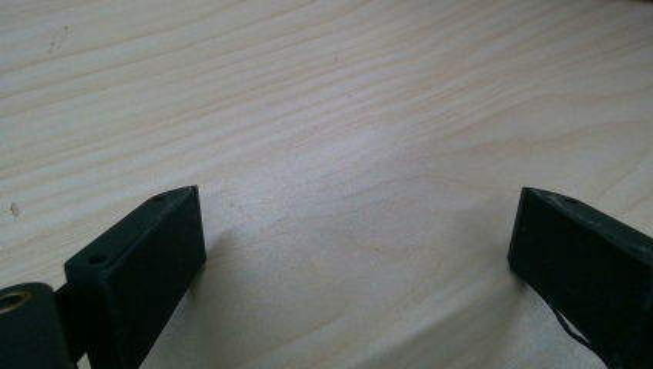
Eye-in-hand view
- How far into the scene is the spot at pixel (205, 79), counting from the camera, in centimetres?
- About 13 centimetres.
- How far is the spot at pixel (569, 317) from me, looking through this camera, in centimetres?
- Depth: 7 centimetres.
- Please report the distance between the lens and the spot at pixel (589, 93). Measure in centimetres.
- Estimated at 13 centimetres.
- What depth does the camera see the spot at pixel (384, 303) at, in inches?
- The camera is 4 inches from the spot at pixel (384, 303).
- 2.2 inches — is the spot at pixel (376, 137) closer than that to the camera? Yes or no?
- No
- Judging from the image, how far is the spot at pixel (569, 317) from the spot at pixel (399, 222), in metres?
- They're about 0.05 metres apart.
